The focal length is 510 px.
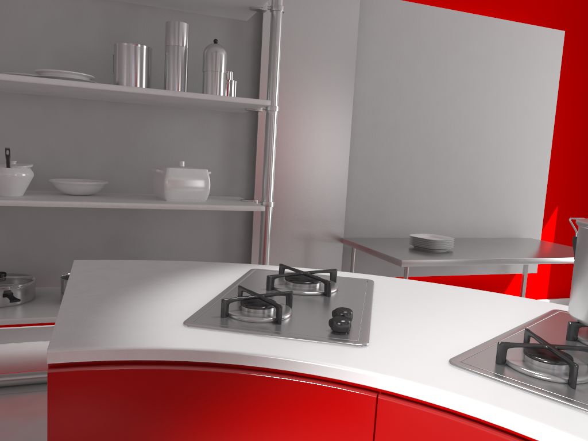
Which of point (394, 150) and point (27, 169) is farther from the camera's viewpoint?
point (394, 150)

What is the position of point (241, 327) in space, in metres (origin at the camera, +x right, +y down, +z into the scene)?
(-0.08, 0.17, 0.82)

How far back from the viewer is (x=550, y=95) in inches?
147

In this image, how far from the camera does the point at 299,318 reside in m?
0.88

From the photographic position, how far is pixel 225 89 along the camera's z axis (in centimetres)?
246

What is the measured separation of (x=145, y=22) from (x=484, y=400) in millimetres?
2681

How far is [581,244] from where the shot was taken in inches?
33.0

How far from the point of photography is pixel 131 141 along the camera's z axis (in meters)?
2.79

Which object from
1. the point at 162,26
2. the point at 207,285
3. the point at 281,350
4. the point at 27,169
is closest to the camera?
the point at 281,350

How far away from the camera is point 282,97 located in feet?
9.76

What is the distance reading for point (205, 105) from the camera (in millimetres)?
2609

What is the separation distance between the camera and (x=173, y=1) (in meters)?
2.58

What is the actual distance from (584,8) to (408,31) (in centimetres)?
189

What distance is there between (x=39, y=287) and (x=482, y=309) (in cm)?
240

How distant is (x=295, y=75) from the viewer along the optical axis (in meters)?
2.99

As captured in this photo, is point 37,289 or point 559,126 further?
point 559,126

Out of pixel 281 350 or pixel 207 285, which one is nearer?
pixel 281 350

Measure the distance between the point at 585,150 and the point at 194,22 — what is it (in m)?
3.41

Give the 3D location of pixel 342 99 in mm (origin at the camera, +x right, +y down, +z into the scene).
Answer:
(296, -737, 3107)

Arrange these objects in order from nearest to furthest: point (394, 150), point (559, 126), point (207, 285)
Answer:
point (207, 285) < point (394, 150) < point (559, 126)

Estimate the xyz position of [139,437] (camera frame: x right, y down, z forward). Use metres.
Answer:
(-0.22, 0.32, 0.74)

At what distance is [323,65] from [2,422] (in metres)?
2.43

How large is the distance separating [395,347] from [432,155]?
2864 mm
